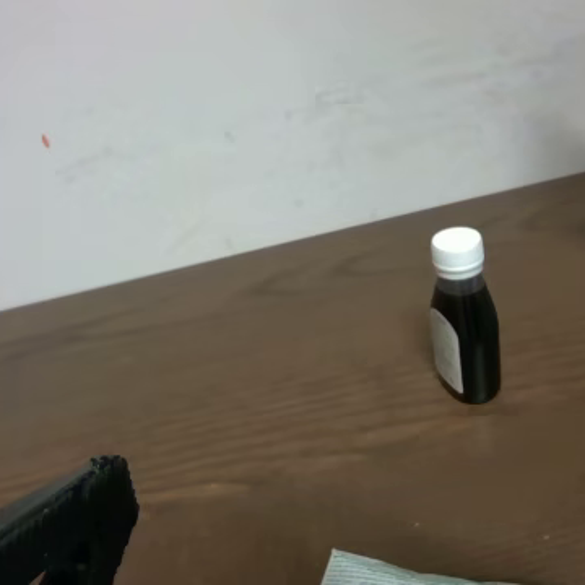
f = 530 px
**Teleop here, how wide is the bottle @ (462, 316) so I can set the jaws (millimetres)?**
40 mm

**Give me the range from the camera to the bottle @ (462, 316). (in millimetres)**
313 mm

